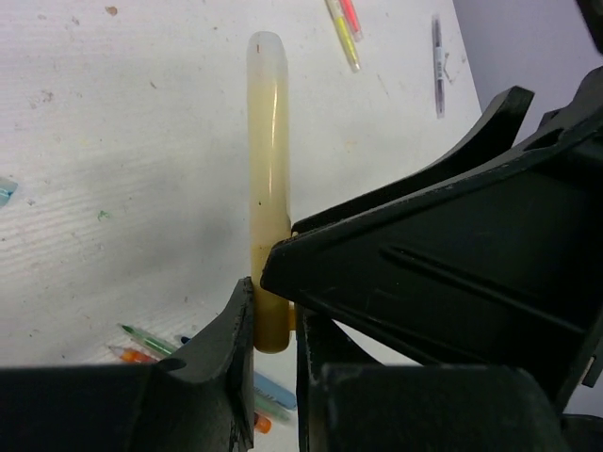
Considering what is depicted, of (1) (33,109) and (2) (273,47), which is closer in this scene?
(2) (273,47)

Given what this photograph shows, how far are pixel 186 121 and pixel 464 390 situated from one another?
0.247 m

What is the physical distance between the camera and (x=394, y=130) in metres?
0.410

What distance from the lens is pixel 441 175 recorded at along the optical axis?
0.153m

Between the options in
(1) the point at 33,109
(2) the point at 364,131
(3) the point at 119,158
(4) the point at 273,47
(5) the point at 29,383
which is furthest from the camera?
(2) the point at 364,131

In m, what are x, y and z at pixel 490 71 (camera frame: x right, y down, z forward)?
(0.302, -0.261, 0.600)

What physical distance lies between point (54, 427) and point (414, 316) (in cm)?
9.1

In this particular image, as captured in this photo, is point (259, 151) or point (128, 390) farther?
point (259, 151)

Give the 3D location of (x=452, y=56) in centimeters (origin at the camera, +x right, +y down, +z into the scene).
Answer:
(21.5, -25.6, 53.9)

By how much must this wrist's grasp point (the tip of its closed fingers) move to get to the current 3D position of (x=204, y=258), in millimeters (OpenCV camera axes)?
(-59, -5, 93)

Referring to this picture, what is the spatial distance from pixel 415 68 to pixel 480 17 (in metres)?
0.238

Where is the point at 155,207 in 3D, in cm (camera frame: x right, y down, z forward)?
(-9.3, -1.3, 22.4)

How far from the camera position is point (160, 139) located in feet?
0.757

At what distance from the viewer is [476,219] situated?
9.8 cm

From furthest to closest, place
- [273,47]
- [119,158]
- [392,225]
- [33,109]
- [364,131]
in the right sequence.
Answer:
[364,131]
[119,158]
[33,109]
[273,47]
[392,225]

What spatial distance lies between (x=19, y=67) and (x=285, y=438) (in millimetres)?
281

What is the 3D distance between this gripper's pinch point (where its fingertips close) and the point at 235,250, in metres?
0.117

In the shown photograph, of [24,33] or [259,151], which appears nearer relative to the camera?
[259,151]

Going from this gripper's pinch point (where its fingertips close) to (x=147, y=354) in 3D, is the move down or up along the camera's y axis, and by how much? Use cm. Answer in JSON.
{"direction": "down", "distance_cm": 4.7}

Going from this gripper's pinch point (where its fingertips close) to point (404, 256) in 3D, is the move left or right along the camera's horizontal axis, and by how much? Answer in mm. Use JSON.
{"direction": "right", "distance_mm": 35}

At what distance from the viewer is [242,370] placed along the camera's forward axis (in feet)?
0.315

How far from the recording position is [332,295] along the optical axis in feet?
0.357

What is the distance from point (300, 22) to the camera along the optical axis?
0.328 meters

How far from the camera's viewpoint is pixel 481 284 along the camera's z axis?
0.099 m

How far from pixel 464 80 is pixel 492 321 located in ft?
1.815

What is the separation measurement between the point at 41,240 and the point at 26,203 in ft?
0.064

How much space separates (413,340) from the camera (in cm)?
10.4
